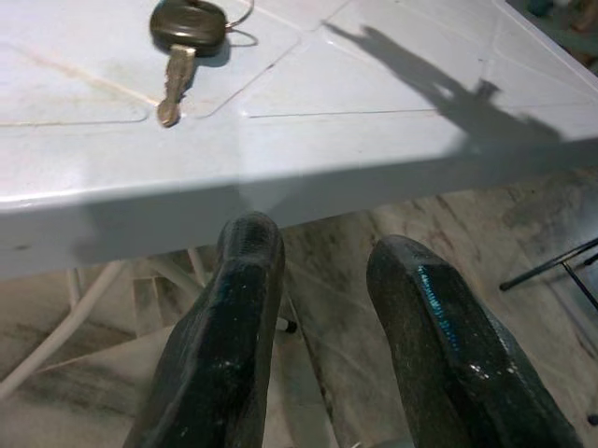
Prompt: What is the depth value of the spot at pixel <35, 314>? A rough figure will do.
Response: Roughly 77 cm from the viewpoint.

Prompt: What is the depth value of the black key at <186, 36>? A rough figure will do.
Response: Roughly 18 cm from the viewpoint.

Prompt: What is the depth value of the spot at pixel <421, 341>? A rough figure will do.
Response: Roughly 7 cm from the viewpoint.

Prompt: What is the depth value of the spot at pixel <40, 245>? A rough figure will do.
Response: Roughly 13 cm from the viewpoint.

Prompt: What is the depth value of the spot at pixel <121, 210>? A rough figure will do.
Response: Roughly 13 cm from the viewpoint.

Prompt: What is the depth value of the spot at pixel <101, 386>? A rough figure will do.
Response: Roughly 73 cm from the viewpoint.

